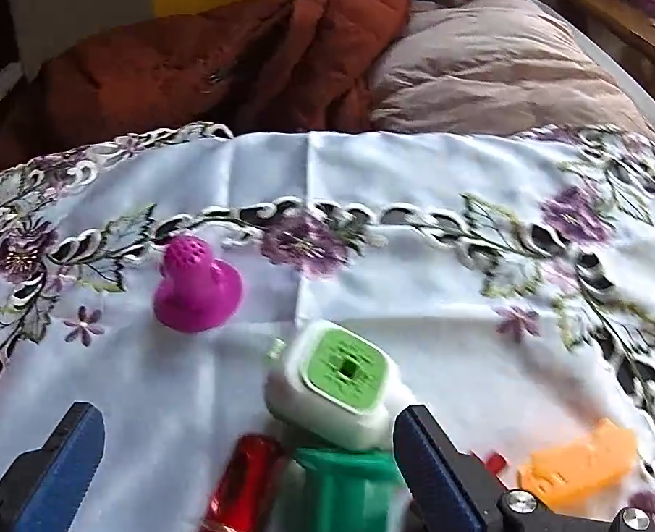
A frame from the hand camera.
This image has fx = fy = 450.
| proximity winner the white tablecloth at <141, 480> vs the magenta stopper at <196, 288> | the white tablecloth |
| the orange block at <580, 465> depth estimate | 170 millimeters |
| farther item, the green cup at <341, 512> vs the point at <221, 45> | the point at <221, 45> |
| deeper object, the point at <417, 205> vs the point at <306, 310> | the point at <417, 205> |
